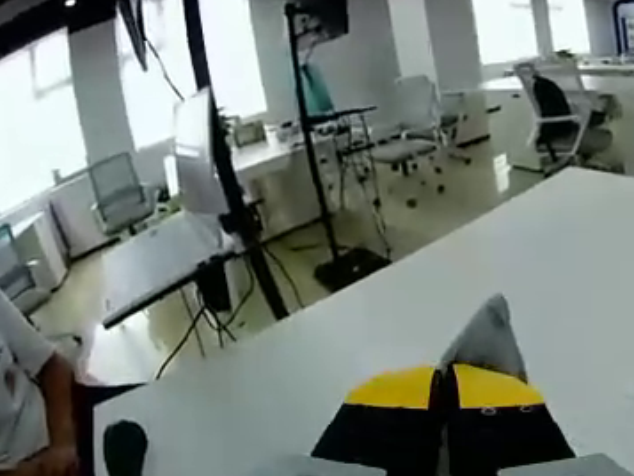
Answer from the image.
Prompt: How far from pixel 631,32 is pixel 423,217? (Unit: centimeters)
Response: Somewhere around 508.5 cm.

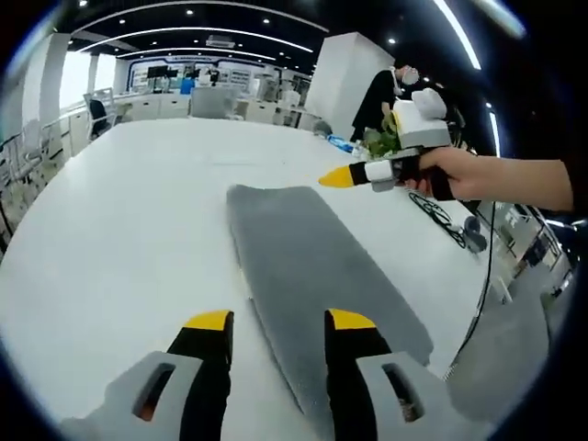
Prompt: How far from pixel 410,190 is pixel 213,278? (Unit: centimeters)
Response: Somewhere around 86.0 cm.

